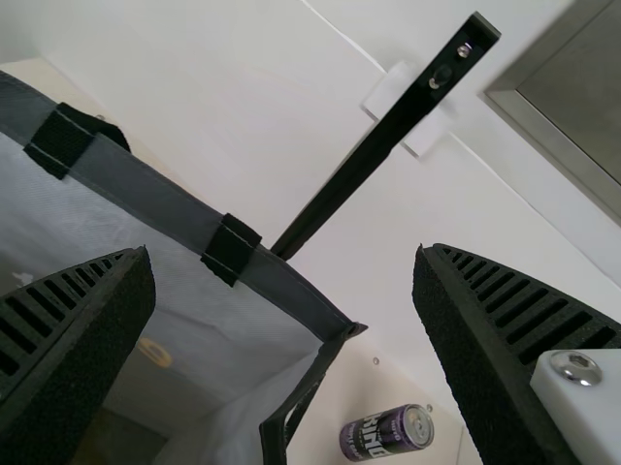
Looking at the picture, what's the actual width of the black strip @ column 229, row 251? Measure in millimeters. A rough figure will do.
approx. 26 millimeters
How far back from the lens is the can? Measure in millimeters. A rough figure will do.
approx. 504 millimeters
